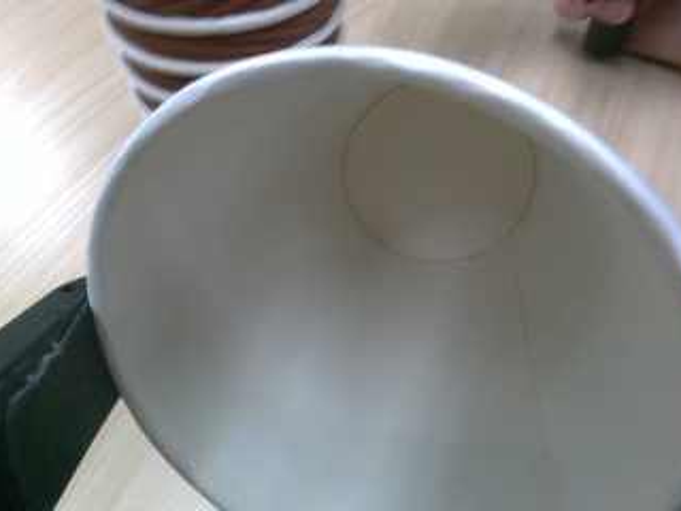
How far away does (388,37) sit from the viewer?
0.329 metres

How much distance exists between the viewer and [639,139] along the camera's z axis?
0.925 ft

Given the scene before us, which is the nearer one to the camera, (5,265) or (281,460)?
(281,460)

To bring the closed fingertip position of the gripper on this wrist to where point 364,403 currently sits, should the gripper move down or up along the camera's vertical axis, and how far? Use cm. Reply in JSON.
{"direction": "down", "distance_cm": 2.3}

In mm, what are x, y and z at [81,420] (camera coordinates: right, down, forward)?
(-38, 25, 66)

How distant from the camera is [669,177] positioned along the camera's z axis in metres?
0.267

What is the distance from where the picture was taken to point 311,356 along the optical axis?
0.100 metres

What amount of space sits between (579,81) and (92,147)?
1.010 feet

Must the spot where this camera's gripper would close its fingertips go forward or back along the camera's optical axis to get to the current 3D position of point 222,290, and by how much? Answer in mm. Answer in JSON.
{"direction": "back", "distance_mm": 29}

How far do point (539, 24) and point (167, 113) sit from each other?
36.8cm

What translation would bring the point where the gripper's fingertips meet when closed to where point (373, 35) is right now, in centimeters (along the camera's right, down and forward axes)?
(2.2, -16.4, 21.6)

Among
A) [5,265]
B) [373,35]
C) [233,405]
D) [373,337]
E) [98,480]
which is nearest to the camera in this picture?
[233,405]

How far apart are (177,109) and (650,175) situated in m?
0.289

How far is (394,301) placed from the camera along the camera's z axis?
0.388 feet

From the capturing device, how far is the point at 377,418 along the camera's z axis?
0.305ft

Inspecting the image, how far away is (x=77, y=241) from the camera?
0.225 meters

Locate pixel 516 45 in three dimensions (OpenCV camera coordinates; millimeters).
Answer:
(121, -145, 328)

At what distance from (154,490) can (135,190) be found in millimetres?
150

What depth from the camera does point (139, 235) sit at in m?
0.065

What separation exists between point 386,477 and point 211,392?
0.036m

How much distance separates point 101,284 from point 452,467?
0.066 metres

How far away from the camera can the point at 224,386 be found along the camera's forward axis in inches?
3.34

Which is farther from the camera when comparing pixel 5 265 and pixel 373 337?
pixel 5 265

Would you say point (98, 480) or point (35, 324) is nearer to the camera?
point (35, 324)

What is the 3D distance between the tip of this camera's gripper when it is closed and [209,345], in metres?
0.041

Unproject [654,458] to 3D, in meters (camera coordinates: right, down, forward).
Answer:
(0.036, 0.024, 0.056)

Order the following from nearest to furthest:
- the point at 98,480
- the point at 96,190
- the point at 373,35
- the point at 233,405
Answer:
the point at 233,405 → the point at 98,480 → the point at 96,190 → the point at 373,35
